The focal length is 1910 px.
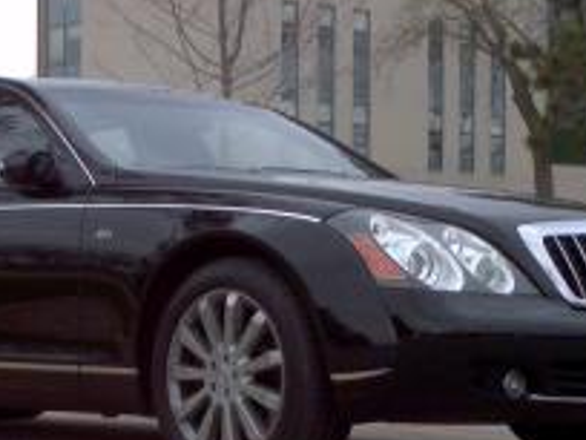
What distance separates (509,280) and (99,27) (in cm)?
4988

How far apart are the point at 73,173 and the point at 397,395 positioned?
1.80 m

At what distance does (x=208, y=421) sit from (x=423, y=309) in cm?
94

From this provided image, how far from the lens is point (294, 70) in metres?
47.0

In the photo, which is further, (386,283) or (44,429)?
(44,429)

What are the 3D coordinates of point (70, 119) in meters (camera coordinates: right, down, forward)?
(-0.91, -0.41, 7.82)

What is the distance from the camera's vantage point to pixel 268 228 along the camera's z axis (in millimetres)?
6759

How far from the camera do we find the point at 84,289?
24.1 ft

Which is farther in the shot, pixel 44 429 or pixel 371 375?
pixel 44 429

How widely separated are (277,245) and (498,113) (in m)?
60.7

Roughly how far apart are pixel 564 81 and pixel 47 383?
72.4 ft

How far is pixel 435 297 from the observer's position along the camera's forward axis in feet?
21.3

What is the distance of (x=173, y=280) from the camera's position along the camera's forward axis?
23.4 feet

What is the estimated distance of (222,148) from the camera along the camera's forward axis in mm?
8092

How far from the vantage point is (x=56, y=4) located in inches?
2319

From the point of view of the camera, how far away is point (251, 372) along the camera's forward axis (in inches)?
265

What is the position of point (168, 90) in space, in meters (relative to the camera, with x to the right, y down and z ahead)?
(-0.56, -0.58, 8.62)

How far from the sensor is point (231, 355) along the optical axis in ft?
22.3

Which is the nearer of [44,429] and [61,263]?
[61,263]

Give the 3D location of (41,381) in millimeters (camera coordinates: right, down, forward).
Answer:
(-992, 635, 7490)

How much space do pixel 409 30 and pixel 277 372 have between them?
4489cm
